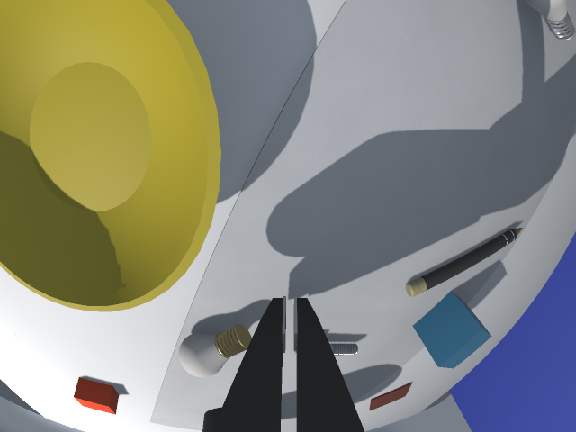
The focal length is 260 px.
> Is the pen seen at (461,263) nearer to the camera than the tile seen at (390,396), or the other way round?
pen
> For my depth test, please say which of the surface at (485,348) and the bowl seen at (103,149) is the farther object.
surface at (485,348)
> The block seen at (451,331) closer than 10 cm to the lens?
no
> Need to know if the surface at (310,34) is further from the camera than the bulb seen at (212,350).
no
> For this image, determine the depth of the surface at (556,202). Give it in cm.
15.3
